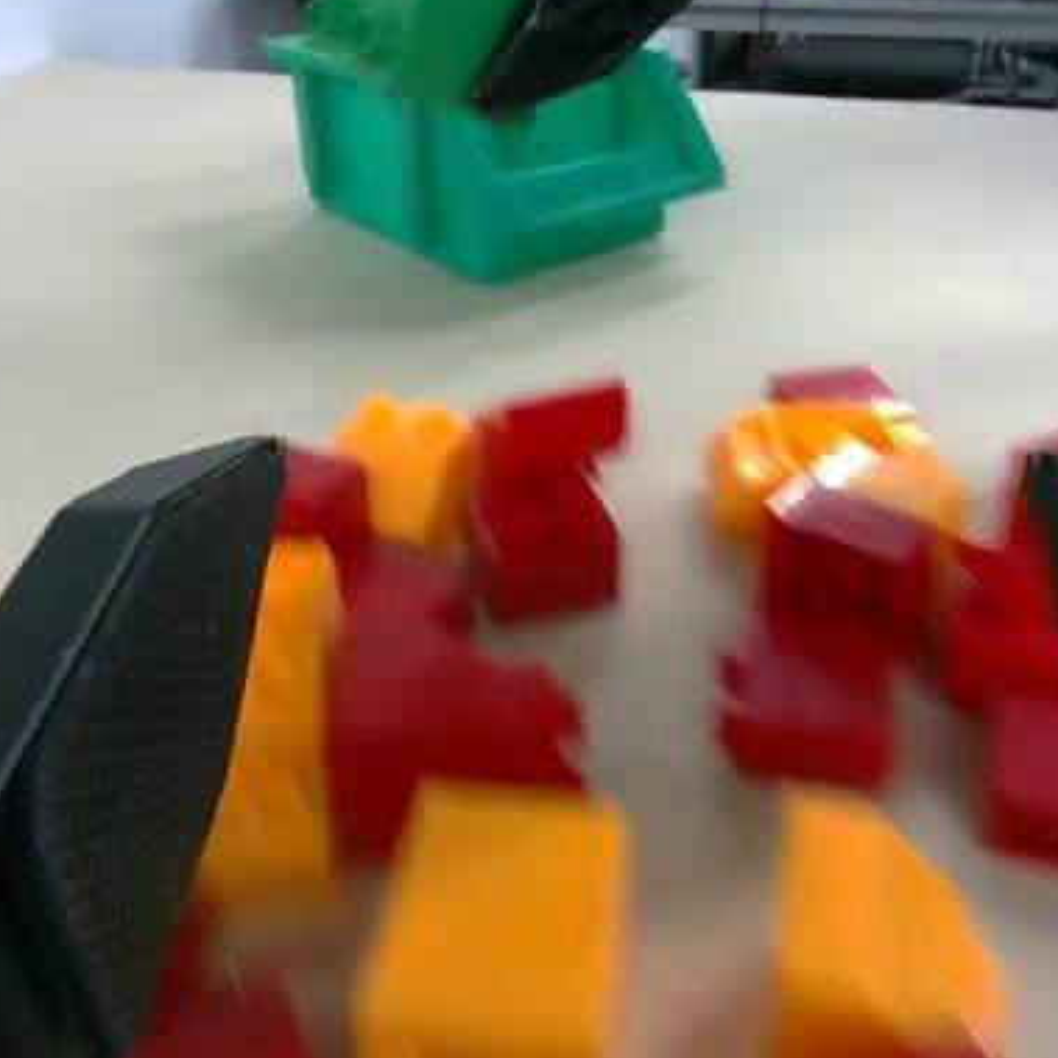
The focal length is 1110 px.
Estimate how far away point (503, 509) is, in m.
0.260
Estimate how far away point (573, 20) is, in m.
0.229
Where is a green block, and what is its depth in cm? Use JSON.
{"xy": [417, 4], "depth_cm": 21.5}
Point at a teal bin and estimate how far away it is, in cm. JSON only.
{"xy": [559, 185], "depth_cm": 45.7}
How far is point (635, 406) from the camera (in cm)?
36.1
